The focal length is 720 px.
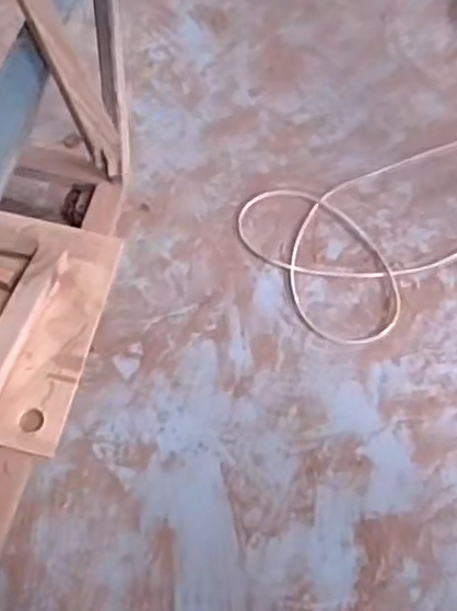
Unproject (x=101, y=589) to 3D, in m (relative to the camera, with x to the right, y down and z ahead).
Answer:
(-0.227, 0.507, 1.239)

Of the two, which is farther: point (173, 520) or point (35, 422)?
point (173, 520)

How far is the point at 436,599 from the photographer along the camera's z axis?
1286 millimetres

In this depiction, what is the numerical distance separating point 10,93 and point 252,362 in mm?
794

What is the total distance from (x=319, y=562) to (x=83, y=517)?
17.12 inches

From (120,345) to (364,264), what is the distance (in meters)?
0.551

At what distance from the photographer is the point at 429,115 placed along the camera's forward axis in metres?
1.790

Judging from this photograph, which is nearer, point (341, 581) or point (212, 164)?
point (341, 581)

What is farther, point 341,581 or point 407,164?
point 407,164

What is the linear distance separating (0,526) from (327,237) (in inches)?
36.38

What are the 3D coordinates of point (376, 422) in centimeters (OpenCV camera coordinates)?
(27.9, 22.7, 142.3)

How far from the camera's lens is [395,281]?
62.31 inches

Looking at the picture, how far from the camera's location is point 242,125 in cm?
173.2

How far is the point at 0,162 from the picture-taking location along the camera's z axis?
0.801 m

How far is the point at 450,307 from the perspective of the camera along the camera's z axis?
1561 millimetres

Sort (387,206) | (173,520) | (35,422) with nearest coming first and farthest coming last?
(35,422) → (173,520) → (387,206)

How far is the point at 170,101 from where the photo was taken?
71.05 inches

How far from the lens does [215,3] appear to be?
195.4cm

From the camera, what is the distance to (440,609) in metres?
1.280

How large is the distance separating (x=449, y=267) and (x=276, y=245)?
0.364 metres

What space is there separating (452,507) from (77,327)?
75.6 cm

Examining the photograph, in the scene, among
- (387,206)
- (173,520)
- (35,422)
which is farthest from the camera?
(387,206)

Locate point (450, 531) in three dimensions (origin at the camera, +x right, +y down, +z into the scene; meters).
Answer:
(0.395, 0.410, 1.341)
